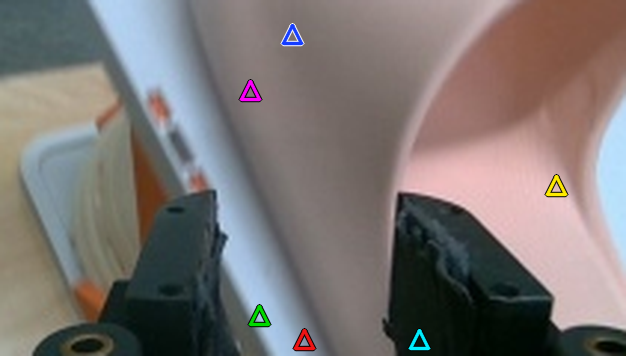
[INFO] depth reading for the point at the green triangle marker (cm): 16
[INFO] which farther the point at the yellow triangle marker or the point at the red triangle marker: point at the yellow triangle marker
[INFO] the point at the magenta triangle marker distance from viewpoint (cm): 17
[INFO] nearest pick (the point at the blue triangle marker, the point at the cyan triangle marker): point at the cyan triangle marker
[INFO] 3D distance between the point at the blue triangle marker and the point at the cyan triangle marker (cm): 9
